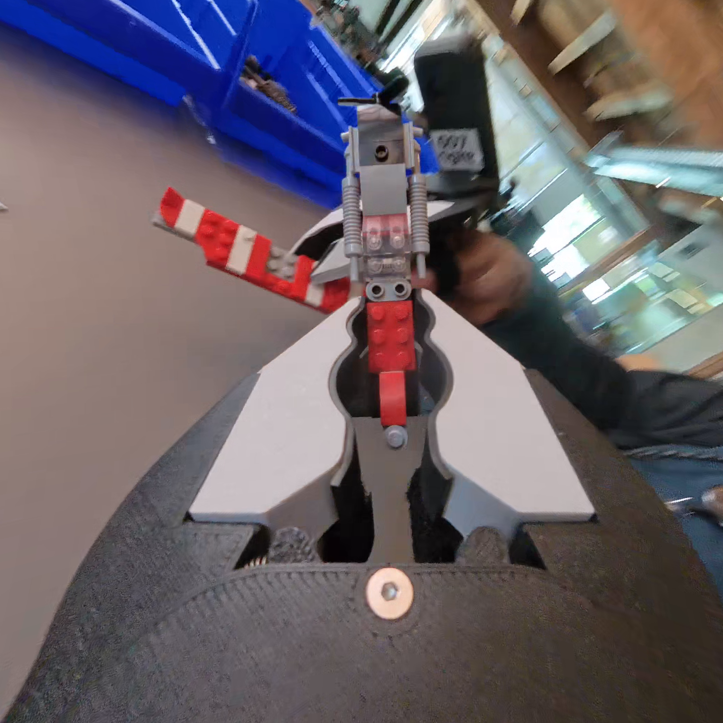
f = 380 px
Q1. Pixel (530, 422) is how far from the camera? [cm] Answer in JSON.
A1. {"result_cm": 7.9}

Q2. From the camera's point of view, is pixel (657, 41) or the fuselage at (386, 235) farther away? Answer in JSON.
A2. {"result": "pixel (657, 41)"}

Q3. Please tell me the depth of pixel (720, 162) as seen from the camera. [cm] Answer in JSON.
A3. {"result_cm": 316.2}

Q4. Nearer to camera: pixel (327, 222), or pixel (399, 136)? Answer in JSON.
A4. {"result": "pixel (399, 136)"}

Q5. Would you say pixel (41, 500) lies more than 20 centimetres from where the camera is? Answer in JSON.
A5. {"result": false}

